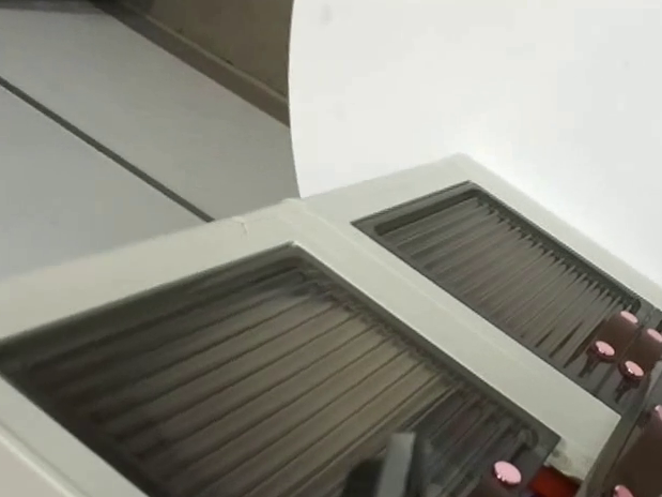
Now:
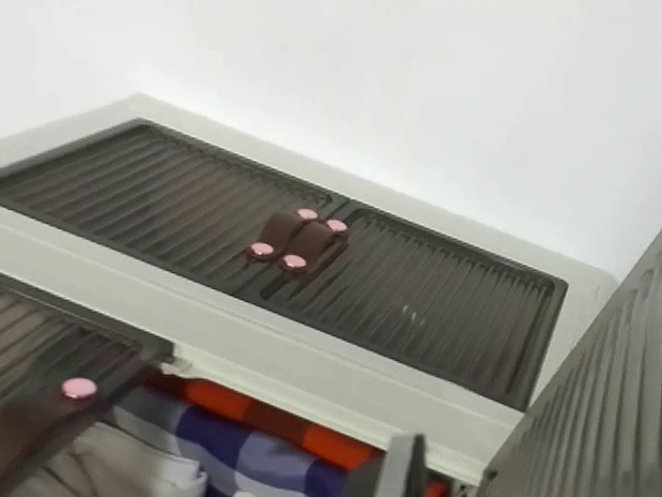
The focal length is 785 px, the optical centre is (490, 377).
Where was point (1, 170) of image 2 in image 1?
[384, 214]
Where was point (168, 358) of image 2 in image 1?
[553, 450]
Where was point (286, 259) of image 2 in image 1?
[626, 364]
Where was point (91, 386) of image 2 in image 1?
[516, 473]
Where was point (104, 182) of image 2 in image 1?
[455, 243]
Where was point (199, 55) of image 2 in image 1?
[537, 135]
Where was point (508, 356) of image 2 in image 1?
out of view
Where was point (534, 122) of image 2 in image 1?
out of view
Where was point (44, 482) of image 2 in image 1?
out of view
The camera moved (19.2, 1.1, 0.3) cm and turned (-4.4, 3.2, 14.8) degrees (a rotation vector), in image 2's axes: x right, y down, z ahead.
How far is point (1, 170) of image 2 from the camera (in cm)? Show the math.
Match in image 1: (384, 214)
Lens distortion: small
Corrected for the turn = (384, 214) rotated by (4.4, -3.2, -14.8) degrees = (290, 188)
Shift in x = 290 - 1 = 289 px
Pixels from centre = 290 - 490 = -200 px
Depth = (focal length * move right - pixels from centre * move ahead) / shift = (785 * 19.2 - (-200) * 0.3) / 289 = (15072 - (-60)) / 289 = 15132 / 289 = 52.4 cm
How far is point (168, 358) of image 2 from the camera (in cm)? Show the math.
Match in image 1: (553, 450)
Lens distortion: small
Corrected for the turn = (553, 450) rotated by (4.4, -3.2, -14.8) degrees = (518, 377)
Shift in x = 518 - 168 = 350 px
Pixels from centre = 518 - 490 = 28 px
Depth = (focal length * move right - pixels from centre * move ahead) / shift = (785 * 19.2 - 28 * 0.3) / 350 = (15072 - 8.4) / 350 = 15063.6 / 350 = 43.0 cm
